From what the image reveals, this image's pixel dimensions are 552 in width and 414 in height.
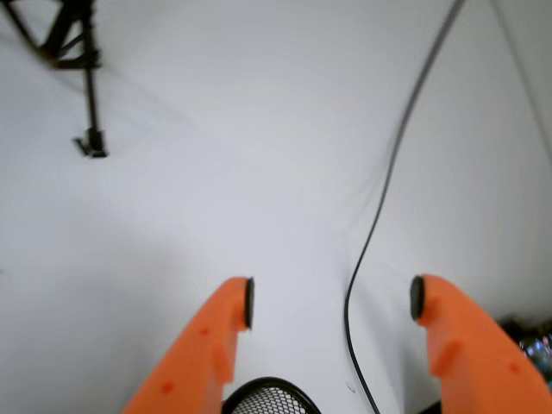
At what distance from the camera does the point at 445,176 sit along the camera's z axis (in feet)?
1.925

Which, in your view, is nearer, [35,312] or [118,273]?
[35,312]

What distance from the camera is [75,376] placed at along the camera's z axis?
0.169 m

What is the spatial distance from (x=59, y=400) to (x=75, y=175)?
0.171 m

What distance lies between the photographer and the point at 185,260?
0.920ft

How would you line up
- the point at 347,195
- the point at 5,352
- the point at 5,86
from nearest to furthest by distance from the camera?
the point at 5,352, the point at 5,86, the point at 347,195

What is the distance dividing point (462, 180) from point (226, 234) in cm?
50.6

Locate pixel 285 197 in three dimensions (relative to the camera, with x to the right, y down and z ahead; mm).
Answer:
(0, -28, 535)

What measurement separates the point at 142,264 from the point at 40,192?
3.54 inches

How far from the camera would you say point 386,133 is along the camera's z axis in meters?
0.508

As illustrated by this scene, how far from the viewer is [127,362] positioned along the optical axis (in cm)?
19.4

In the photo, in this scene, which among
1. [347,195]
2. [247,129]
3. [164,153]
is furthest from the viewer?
[347,195]

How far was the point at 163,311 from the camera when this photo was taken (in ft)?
0.766

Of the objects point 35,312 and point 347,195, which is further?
point 347,195

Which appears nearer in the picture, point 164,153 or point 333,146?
point 164,153

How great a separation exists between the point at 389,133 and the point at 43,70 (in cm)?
47.6

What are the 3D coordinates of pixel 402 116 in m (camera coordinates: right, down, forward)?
(0.195, -0.159, 0.493)

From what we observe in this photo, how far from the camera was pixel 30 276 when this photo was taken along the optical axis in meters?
0.182

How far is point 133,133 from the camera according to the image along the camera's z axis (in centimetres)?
33.6

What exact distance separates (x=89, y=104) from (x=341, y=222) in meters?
0.478

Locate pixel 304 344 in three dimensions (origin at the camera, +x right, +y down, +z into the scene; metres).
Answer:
(0.021, 0.153, 0.340)

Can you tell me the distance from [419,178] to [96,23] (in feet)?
1.854

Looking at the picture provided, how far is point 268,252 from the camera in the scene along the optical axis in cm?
39.3
